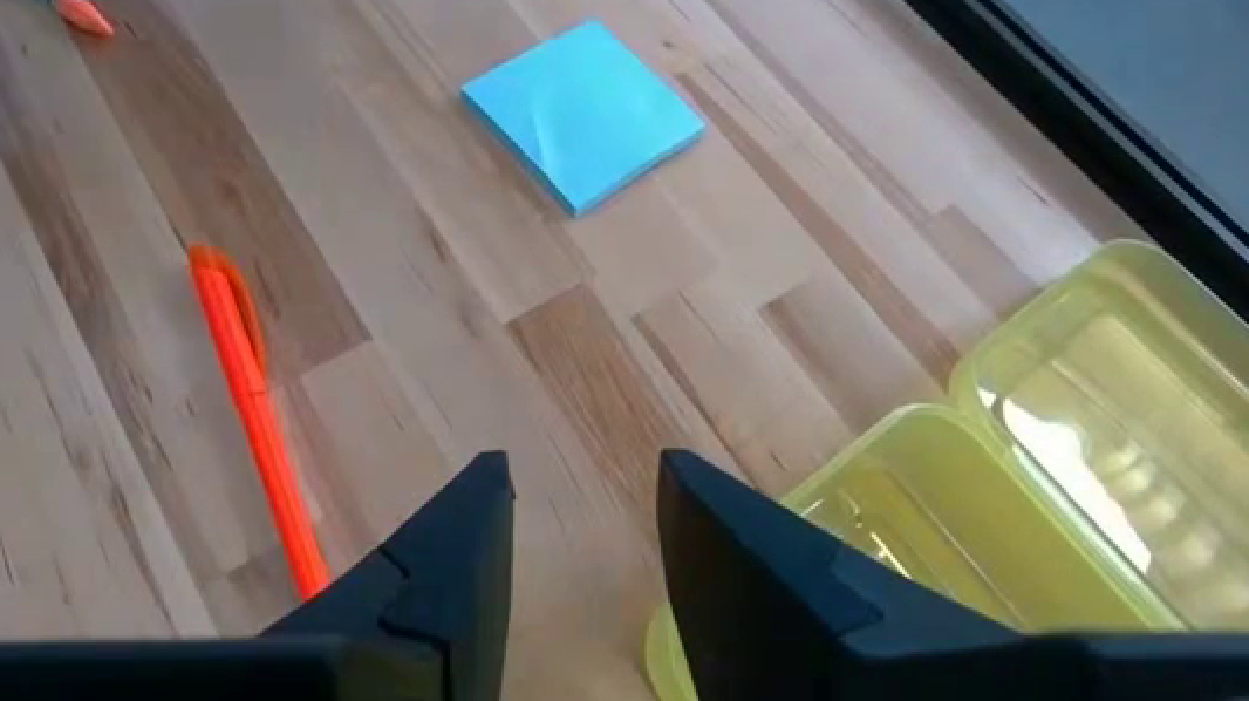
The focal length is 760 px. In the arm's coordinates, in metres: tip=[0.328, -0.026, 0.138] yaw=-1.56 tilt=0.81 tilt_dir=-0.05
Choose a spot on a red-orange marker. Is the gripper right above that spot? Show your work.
Red-orange marker: pixel (256, 409)
Going straight down, the gripper lands at: (528, 610)
Offset right in the picture ~ -0.092 m
Offset up in the picture ~ 0.063 m
Picture right, in the arm's axes = (cos(yaw), sin(yaw)) = (cos(-1.56), sin(-1.56)) = (0.011, -1.000)
Picture up, in the arm's axes = (-sin(yaw), cos(yaw)) = (1.000, 0.011)
Move = offset right * picture right + offset up * picture up = -0.092 * (0.011, -1.000) + 0.063 * (1.000, 0.011) = (0.062, 0.093) m
New position = tip + move = (0.328, -0.026) + (0.062, 0.093) = (0.390, 0.067) m
Distance to move = sqrt(0.062**2 + 0.093**2) = 0.112 m
Lined up (within 0.02 m)? 0.112 >= 0.02, so no
